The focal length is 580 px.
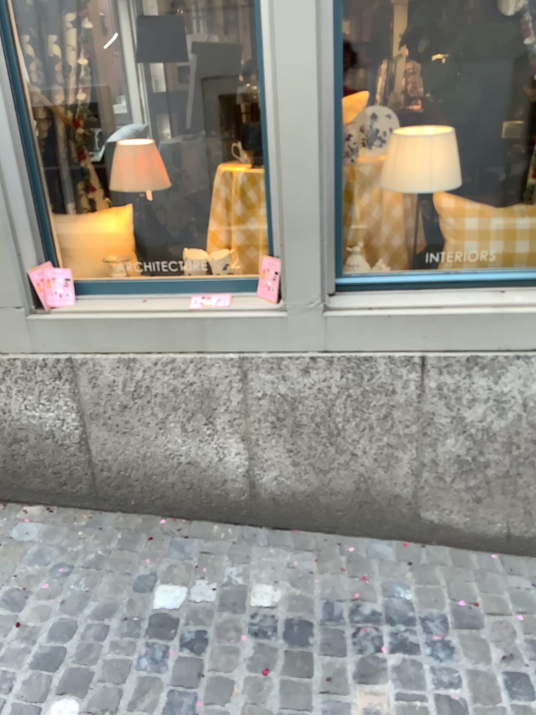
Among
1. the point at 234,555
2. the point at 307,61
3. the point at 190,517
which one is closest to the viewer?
the point at 307,61

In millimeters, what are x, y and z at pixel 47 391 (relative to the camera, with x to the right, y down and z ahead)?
(-824, 155, 2193)

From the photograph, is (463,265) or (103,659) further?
(463,265)

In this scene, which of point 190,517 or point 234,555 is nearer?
point 234,555

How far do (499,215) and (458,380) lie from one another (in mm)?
597

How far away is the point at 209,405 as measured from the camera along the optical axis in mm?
2135

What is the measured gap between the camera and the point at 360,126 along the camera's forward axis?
7.89 feet

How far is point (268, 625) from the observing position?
1.86m

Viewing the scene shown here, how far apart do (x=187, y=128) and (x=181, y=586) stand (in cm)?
250

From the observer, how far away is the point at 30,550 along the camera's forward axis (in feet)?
6.97

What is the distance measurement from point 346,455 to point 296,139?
111cm

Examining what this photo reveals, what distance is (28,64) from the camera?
203 centimetres

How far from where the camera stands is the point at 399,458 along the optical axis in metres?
2.12

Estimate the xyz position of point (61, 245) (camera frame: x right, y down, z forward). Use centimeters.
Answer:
(-78, -40, 223)

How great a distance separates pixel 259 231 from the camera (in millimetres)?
2201

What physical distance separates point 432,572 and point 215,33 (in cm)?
290

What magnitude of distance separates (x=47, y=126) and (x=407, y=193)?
1.35 meters

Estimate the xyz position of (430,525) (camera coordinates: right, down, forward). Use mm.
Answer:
(618, 664, 2211)

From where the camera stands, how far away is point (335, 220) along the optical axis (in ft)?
6.22

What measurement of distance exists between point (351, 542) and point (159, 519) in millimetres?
754

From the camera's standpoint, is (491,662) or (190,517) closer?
(491,662)

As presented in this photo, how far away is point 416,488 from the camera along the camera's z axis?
2162mm

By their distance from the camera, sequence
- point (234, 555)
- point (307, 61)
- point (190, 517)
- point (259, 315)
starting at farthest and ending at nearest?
1. point (190, 517)
2. point (234, 555)
3. point (259, 315)
4. point (307, 61)
